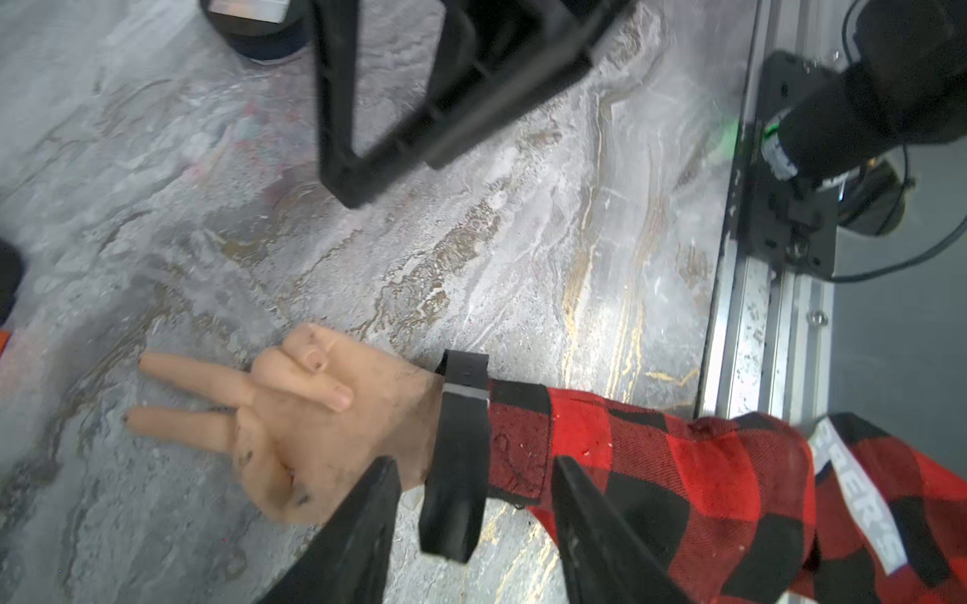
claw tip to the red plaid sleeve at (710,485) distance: 13.3 cm.
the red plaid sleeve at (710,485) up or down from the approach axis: Down.
